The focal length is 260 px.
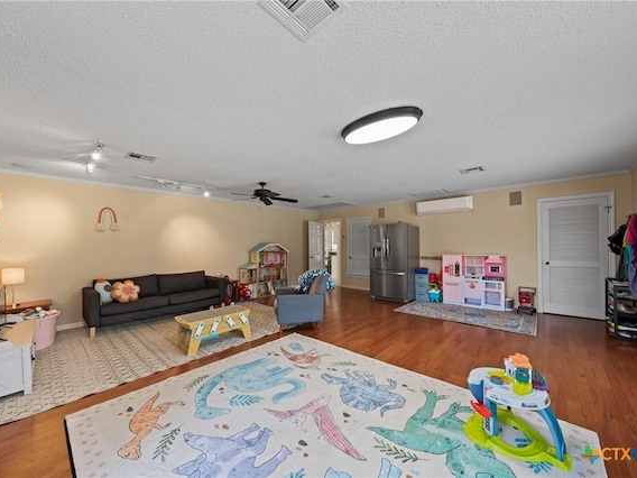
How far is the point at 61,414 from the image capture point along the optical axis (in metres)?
2.14

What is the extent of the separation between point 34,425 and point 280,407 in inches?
74.1

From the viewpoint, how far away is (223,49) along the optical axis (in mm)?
1529

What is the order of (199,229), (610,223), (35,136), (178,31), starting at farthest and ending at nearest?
(199,229), (610,223), (35,136), (178,31)

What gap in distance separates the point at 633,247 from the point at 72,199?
8.40 metres

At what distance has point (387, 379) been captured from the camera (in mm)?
2650

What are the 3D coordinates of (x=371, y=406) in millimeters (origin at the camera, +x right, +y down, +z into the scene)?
(452, 1421, 2231)

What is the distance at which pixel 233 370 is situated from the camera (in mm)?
2833

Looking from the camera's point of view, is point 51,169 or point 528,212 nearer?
point 51,169

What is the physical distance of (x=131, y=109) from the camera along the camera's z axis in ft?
7.27

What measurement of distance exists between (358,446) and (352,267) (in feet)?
20.5

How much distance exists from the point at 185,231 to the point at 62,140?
10.2 ft

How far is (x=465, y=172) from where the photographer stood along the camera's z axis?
4.25 m

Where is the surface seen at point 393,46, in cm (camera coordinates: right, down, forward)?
(43, -111, 152)

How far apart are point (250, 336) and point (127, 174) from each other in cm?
326

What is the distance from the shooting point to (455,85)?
6.26ft

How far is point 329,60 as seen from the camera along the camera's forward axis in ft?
5.35

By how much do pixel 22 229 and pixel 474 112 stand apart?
6195 mm

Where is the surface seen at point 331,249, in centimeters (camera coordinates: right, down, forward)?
(47, 38, 960)

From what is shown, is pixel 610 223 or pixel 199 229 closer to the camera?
pixel 610 223

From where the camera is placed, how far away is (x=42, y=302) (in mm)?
3941

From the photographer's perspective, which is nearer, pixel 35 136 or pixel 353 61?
pixel 353 61

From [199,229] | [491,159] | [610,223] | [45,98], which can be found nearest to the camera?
[45,98]
